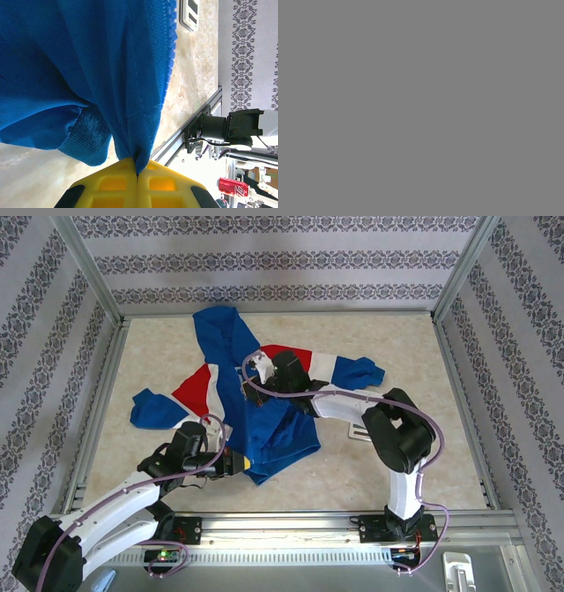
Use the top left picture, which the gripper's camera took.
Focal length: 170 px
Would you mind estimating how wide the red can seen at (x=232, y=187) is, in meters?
about 0.071 meters
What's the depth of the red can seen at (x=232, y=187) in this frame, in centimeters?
about 70.3 centimeters
